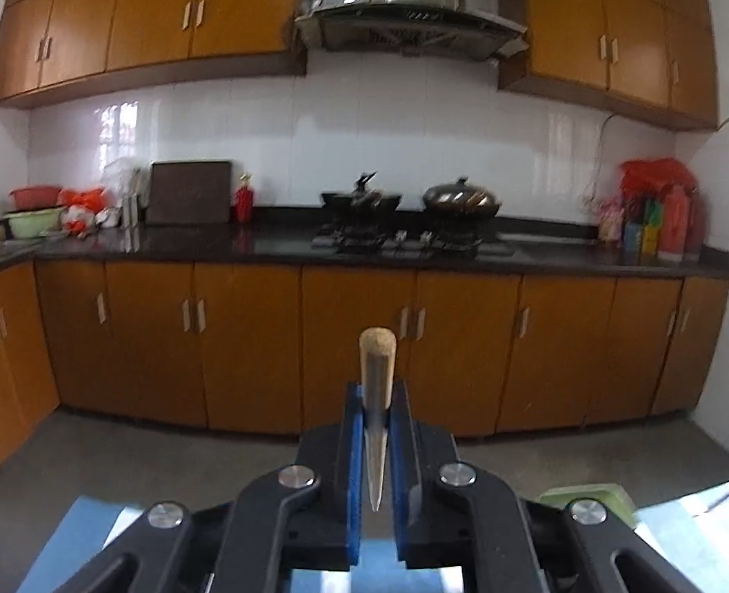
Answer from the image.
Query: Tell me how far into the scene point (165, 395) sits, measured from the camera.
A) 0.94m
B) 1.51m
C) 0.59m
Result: B
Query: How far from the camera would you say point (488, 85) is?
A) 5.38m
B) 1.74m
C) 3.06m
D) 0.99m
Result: B
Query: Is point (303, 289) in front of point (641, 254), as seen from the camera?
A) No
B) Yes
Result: B
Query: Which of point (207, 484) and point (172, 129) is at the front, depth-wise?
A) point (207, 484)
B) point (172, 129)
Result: A
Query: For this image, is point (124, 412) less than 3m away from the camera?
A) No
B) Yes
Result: B
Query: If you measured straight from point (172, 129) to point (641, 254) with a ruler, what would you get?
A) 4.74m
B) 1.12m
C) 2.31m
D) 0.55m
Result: C
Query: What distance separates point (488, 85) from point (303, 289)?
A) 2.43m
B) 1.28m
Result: B
